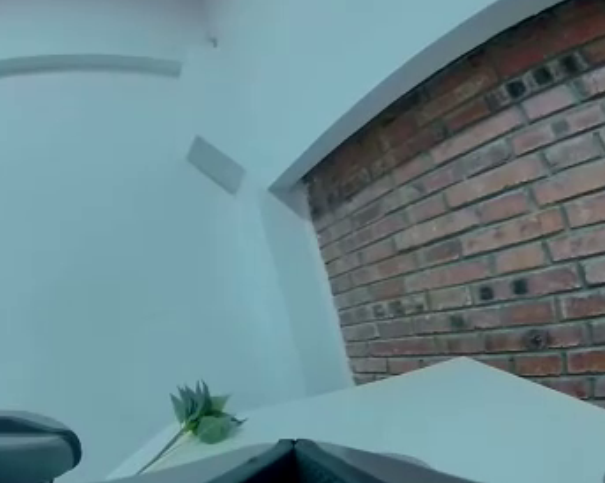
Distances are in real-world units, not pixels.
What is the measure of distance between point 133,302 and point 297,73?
864 mm

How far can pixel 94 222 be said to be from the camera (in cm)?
71.6

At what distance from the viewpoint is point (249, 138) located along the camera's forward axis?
1014 millimetres

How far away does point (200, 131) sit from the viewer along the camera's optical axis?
1.053 metres

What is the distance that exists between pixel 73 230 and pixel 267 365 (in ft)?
2.564

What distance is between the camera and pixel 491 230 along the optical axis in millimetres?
546

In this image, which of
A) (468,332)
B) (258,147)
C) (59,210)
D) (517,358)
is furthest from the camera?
(258,147)

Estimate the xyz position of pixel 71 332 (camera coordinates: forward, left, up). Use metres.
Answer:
(0.562, 0.646, -0.218)

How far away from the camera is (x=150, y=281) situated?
0.750 m

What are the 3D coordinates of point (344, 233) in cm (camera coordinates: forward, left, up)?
(89.6, -14.1, 2.8)

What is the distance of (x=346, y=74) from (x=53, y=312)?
3.321ft

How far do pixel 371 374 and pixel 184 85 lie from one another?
55.15 inches

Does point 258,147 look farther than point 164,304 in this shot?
Yes

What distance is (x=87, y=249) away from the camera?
675mm

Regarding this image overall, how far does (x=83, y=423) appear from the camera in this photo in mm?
475

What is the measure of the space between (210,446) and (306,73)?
0.999 metres

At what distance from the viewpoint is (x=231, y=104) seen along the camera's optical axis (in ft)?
3.553

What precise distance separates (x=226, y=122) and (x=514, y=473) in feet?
4.189

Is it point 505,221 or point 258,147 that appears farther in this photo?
point 258,147

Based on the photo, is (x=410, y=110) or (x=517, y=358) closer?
(x=517, y=358)

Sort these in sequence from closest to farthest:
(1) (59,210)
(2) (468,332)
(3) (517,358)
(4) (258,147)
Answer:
(3) (517,358) < (2) (468,332) < (1) (59,210) < (4) (258,147)

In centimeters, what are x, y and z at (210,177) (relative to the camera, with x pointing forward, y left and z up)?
(101.7, 34.9, 25.8)

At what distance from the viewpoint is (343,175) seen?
0.894 metres
